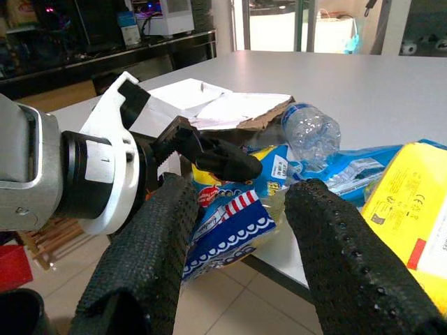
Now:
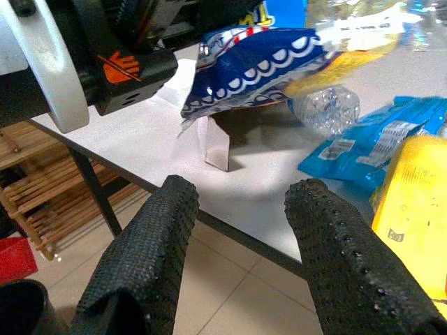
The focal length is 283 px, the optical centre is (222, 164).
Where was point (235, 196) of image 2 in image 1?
hidden
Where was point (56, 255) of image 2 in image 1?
[51, 264]
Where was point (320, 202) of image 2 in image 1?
on the gripper
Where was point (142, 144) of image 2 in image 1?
hidden
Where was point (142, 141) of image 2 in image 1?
hidden
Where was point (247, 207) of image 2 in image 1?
hidden
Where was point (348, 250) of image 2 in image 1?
on the gripper
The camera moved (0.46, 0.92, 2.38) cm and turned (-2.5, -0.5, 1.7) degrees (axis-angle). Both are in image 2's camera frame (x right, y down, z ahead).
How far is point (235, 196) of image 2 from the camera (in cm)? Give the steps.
Same point in image 1: hidden, so can't triangulate
Estimated depth: about 22.9 cm
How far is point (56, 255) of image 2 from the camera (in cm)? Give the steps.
Same point in image 1: (51, 264)
Lens distortion: small
Without the rotation = (51, 264) rotated by (2.5, 0.5, -1.7) degrees = (60, 255)
Shift in x = 60 - 56 = 4 px, too small to triangulate
Estimated depth: about 108.6 cm
